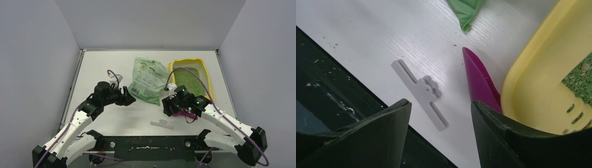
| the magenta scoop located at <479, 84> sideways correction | Right by 4.9cm |
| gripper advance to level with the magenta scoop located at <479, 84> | 4.1cm |
